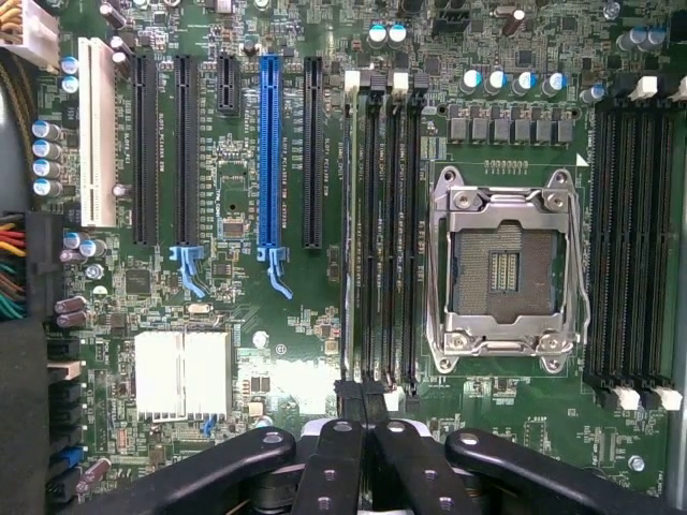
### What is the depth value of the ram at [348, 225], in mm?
~208 mm

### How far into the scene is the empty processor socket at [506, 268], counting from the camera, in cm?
~20.9 cm

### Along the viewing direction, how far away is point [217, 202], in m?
~0.208 m

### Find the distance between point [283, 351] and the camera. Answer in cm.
~21.2 cm

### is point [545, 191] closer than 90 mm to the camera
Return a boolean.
False

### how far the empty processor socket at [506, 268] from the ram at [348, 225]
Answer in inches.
~3.2 in

